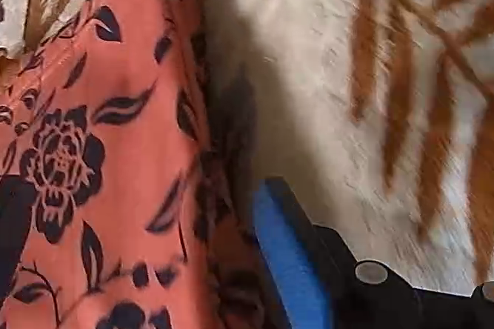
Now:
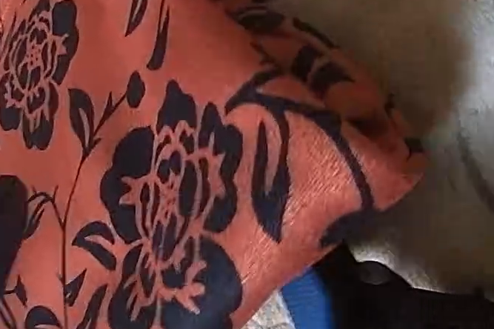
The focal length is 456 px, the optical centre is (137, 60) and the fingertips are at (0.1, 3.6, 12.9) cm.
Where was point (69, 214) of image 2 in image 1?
[67, 320]
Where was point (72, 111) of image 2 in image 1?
[83, 242]
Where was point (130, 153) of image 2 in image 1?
[124, 317]
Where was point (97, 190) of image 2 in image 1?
[93, 323]
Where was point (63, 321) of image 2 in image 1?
out of view
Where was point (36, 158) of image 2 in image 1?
[44, 246]
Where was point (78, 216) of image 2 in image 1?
[73, 326]
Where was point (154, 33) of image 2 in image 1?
[166, 261]
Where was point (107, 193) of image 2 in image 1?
out of view
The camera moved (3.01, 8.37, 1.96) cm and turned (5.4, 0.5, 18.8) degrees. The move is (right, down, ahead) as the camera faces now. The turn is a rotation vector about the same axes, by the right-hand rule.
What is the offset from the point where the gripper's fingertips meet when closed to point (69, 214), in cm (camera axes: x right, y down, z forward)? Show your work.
Match in image 1: (67, 320)
Lens distortion: too large to triangulate
Estimated depth: about 15.4 cm
Right of the camera: about -2.4 cm
Down from the camera: about 5.5 cm
Offset = (right, down, depth) - fingertips = (-2.4, 5.5, 15.4) - (0.1, 3.6, 12.9) = (-2.5, 1.9, 2.5) cm
Between the fingers? no
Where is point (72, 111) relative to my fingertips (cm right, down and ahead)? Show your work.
Match in image 1: (83, 242)
Lens distortion: significant, but it mostly cancels in the depth
Corrected for the turn = (83, 242) rotated by (-5.4, -0.5, -18.8) degrees = (148, 302)
Shift in y = 302 - 111 = 191 px
Pixels from centre = 302 - 60 = 242 px
Depth = (focal length * move down - pixels from centre * move ahead) / shift = (456 * 8.37 - 242 * 1.96) / 191 = (3816.72 - 474.32) / 191 = 3342.4 / 191 = 17.5 cm
Right of the camera = (x - centre x) * depth / focal length = (72 - 137) * 17.5 / 456 = -2.5 cm
Down from the camera = (y - centre y) * depth / focal length = (111 - 60) * 17.5 / 456 = 2.0 cm
Offset = (right, down, depth) - fingertips = (-2.5, 2.0, 17.5) - (0.1, 3.6, 12.9) = (-2.6, -1.6, 4.6) cm
Between the fingers? no
